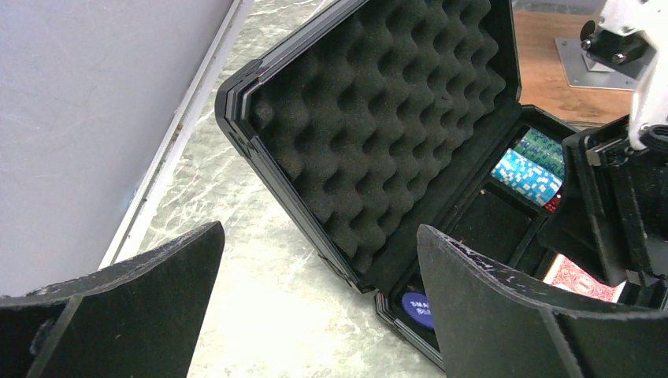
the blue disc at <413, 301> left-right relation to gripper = right
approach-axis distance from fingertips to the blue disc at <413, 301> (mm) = 47
